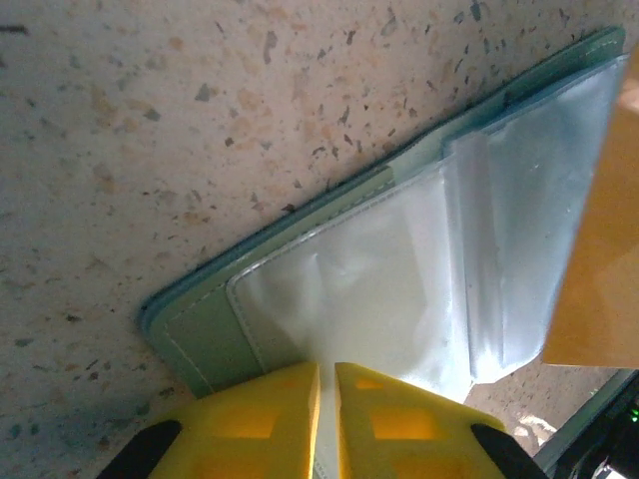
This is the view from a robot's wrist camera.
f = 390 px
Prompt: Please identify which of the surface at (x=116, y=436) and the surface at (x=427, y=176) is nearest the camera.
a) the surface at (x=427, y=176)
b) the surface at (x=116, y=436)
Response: b

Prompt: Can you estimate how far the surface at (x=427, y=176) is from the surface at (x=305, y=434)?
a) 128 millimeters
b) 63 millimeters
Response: b

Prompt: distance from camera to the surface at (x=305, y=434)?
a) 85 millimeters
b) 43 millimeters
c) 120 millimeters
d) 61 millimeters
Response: d

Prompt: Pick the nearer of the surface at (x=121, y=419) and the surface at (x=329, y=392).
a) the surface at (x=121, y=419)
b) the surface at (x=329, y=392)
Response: a

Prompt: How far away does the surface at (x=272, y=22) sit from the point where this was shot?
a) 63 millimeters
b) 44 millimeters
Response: a

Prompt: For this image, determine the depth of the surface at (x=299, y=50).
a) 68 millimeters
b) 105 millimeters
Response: a

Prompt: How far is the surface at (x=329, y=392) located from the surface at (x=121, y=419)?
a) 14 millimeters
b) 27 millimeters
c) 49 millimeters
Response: c

